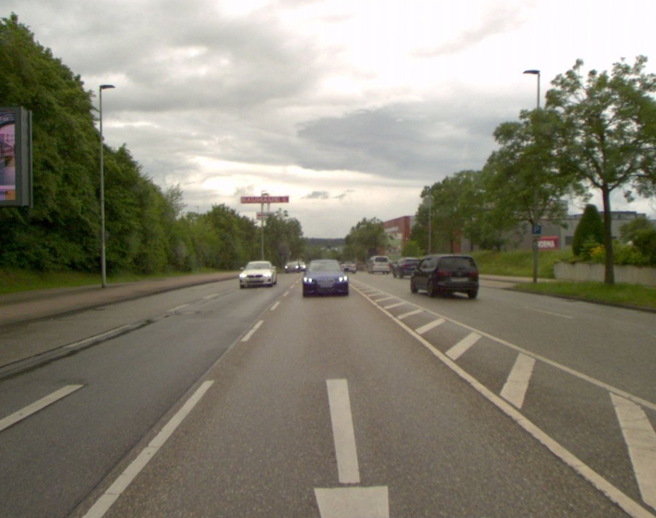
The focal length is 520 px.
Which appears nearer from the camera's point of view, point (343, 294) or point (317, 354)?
point (317, 354)

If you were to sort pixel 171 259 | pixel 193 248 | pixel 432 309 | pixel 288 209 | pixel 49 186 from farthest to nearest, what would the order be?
pixel 288 209 → pixel 193 248 → pixel 171 259 → pixel 49 186 → pixel 432 309

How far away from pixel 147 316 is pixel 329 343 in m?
7.91

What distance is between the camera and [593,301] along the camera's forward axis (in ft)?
60.6

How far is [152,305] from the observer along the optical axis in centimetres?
1873

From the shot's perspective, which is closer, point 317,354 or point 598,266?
point 317,354

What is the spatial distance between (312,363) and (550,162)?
48.5 feet

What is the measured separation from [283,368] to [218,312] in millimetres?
8489

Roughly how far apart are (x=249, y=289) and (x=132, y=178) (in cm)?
1810

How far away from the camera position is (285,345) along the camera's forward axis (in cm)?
981

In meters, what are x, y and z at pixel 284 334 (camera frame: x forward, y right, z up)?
(11.17, -0.96, -1.61)

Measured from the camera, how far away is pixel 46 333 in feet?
40.8

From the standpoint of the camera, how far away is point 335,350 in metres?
9.36

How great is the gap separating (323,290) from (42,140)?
1520 centimetres

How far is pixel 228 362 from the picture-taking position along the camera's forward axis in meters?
8.34

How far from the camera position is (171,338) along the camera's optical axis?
36.4 feet

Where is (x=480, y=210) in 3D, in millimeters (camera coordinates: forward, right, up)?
(57198, 16212, 5205)

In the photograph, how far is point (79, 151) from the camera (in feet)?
92.9

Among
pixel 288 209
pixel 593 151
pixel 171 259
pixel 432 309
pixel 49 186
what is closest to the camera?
pixel 432 309

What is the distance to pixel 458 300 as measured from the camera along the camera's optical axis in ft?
62.2

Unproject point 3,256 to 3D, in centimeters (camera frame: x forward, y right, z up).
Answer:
(2587, -1646, 12)

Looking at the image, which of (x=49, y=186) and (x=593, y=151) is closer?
(x=593, y=151)

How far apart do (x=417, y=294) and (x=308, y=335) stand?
10.8 m
